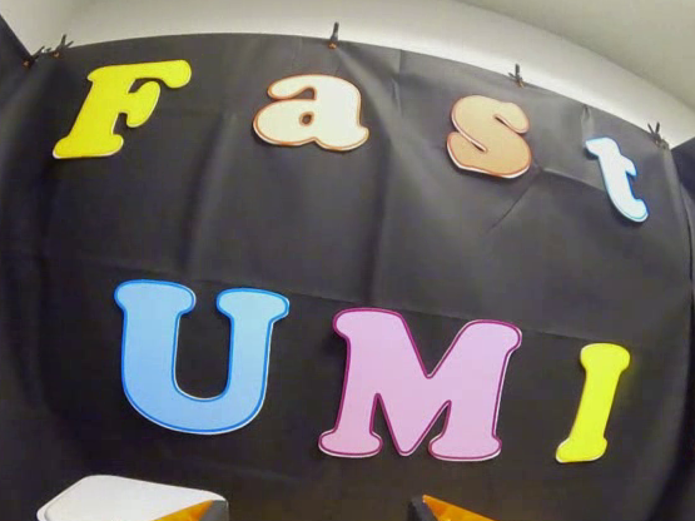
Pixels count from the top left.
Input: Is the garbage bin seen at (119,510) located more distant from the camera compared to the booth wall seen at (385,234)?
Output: no
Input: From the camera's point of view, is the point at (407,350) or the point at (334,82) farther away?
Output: the point at (334,82)
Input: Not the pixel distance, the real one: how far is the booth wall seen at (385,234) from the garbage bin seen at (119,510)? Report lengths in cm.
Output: 67.0 centimeters
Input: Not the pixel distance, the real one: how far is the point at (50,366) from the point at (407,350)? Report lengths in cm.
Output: 73.8 centimeters
